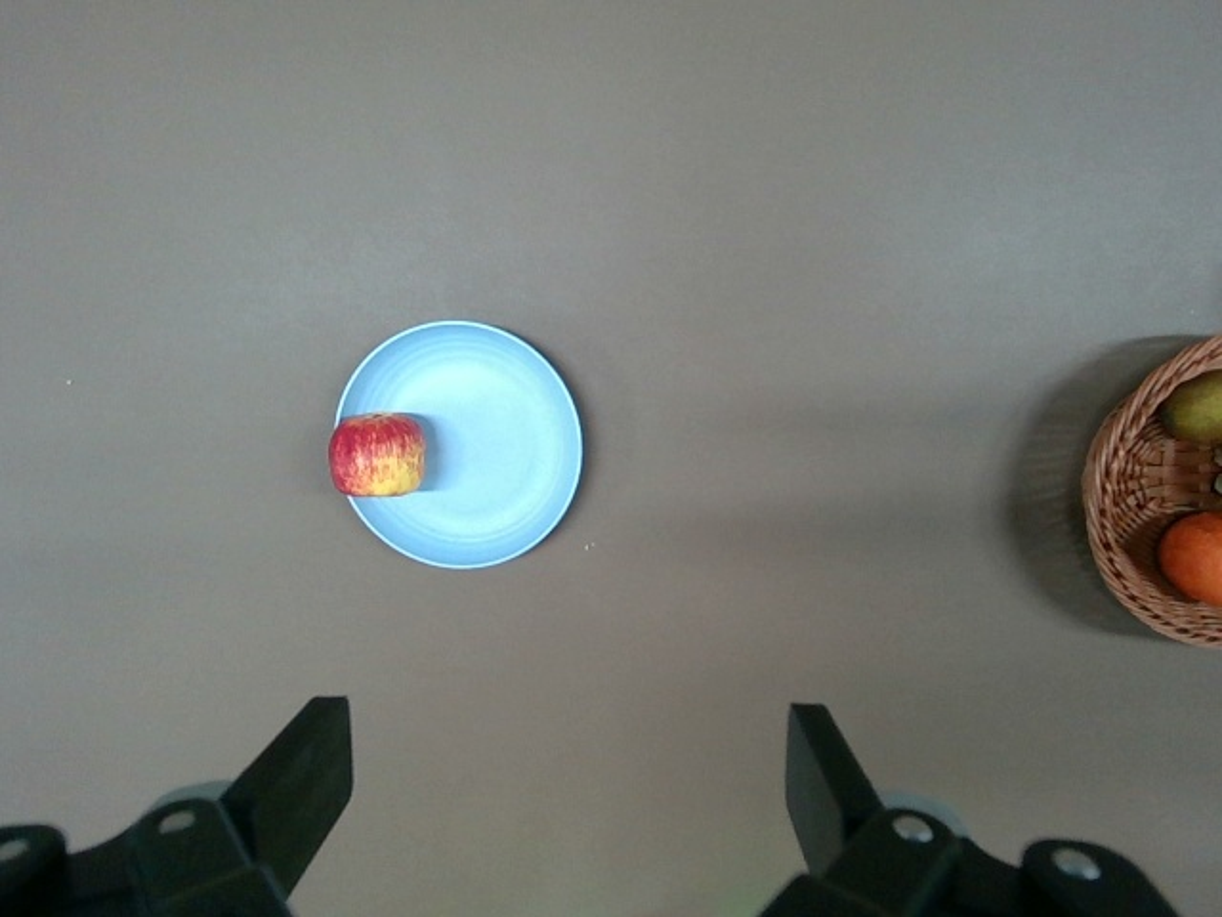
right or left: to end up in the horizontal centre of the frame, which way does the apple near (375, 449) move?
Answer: Right.
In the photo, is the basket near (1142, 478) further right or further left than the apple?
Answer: Right.
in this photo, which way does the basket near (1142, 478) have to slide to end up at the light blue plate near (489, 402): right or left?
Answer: Left.
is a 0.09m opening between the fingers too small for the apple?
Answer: No.
